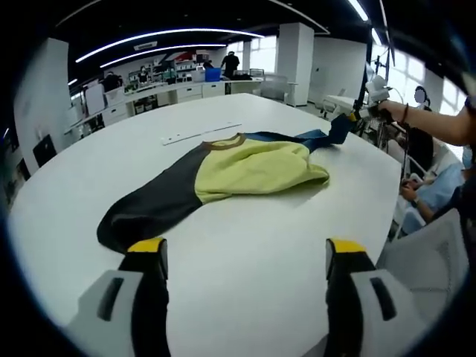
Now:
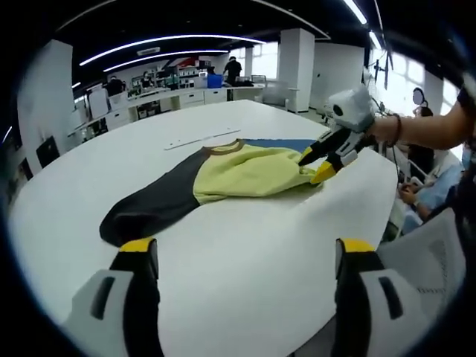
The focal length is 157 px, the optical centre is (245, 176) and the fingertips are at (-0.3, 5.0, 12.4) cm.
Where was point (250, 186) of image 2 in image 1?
[255, 182]
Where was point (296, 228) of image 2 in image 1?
[302, 227]
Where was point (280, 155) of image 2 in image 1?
[285, 150]
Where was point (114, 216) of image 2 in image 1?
[111, 217]
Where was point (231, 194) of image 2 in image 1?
[235, 192]
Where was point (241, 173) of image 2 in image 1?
[245, 169]
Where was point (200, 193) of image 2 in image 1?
[202, 192]
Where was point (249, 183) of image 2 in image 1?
[254, 179]
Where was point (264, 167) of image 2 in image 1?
[269, 163]
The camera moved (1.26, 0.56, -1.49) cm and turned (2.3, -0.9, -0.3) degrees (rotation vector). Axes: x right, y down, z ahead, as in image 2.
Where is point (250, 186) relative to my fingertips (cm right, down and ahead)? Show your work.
Same point in image 1: (255, 182)
Lens distortion: small
With the camera's turn undone = (255, 182) rotated by (-2.3, 0.9, 0.3) degrees = (257, 188)
Parallax in x = 257 − 250 = 7 px, too small to triangulate
Depth ≈ 30.4 cm
Right of the camera = (x − centre x) × depth / focal length = (250 − 245) × 30.4 / 157 = 1.0 cm
Down from the camera = (y − centre y) × depth / focal length = (186 − 176) × 30.4 / 157 = 1.9 cm
From the fingertips = (right, down, depth) − fingertips = (1.0, 1.9, 30.4) − (-0.3, 5.0, 12.4) = (1.3, -3.1, 18.0) cm
Between the fingers? no
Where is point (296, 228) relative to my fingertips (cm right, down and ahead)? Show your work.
Same point in image 1: (302, 227)
Lens distortion: too large to triangulate
Depth ≈ 24.4 cm
Right of the camera ≈ 8.6 cm
Down from the camera ≈ 8.8 cm
From the fingertips = (right, down, depth) − fingertips = (8.6, 8.8, 24.4) − (-0.3, 5.0, 12.4) = (8.9, 3.8, 12.0) cm
Between the fingers? no
